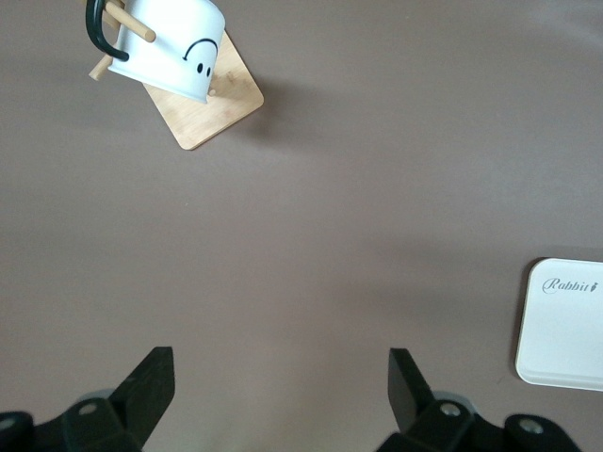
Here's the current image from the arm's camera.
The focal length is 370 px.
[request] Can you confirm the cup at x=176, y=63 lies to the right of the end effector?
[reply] No
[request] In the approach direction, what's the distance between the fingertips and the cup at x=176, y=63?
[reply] 0.183 m
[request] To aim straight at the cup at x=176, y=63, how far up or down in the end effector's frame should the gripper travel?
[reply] Up: 0.198 m
